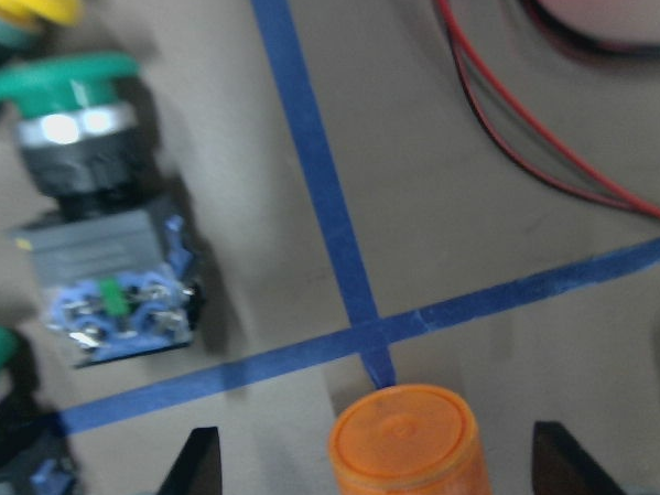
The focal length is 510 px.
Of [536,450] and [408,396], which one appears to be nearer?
[536,450]

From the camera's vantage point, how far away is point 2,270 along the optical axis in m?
0.169

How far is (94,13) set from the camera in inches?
5.96

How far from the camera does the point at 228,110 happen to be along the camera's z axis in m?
0.161

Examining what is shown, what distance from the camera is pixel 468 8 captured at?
0.156 m

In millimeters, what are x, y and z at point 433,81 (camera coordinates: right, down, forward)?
(33, -53, 162)

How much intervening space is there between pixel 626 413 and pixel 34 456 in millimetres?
216

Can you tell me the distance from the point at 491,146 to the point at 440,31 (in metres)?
0.040

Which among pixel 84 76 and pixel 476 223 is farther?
pixel 476 223

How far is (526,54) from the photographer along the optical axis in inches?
6.32

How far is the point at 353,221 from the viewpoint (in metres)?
0.172

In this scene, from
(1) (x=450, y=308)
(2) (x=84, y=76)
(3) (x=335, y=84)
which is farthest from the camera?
(1) (x=450, y=308)

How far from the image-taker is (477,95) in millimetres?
163

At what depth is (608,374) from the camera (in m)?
0.190

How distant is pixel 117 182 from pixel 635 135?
16.5 centimetres

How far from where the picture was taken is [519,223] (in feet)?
0.574

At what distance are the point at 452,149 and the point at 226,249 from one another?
82 mm

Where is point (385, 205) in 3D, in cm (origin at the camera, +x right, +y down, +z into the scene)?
(1.8, -1.4, 17.1)

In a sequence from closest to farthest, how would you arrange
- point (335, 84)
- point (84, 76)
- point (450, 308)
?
point (84, 76) → point (335, 84) → point (450, 308)

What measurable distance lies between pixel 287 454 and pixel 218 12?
0.155 meters

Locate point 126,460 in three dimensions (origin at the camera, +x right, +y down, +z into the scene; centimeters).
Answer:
(-7.6, 7.9, 18.9)

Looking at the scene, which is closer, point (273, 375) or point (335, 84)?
point (335, 84)

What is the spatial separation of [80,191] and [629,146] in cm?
17.3
